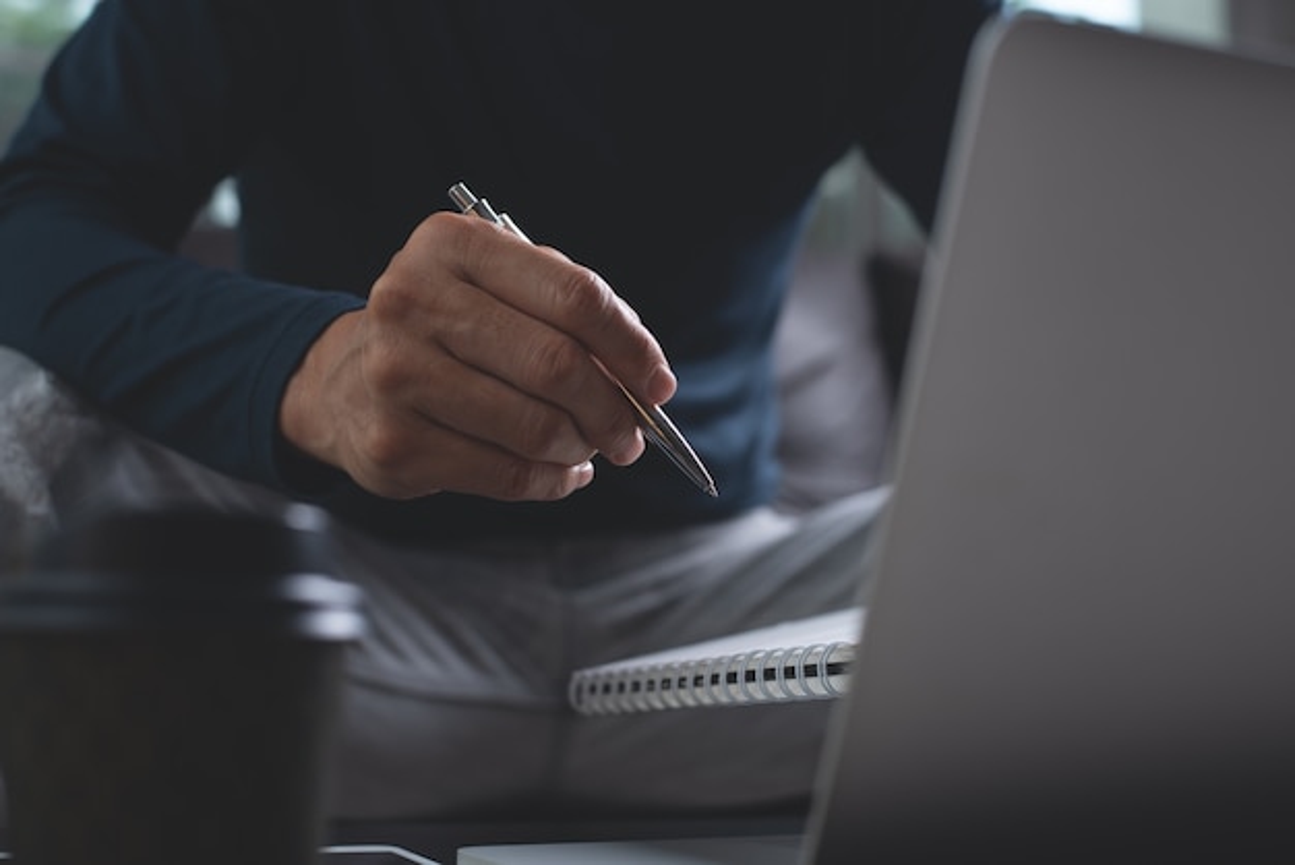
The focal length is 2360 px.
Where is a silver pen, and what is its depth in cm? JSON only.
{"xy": [644, 412], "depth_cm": 78.5}
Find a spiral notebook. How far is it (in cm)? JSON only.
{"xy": [729, 669], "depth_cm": 78.0}
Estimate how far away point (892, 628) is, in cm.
59.1
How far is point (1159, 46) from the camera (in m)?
0.599
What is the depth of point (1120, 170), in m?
0.599
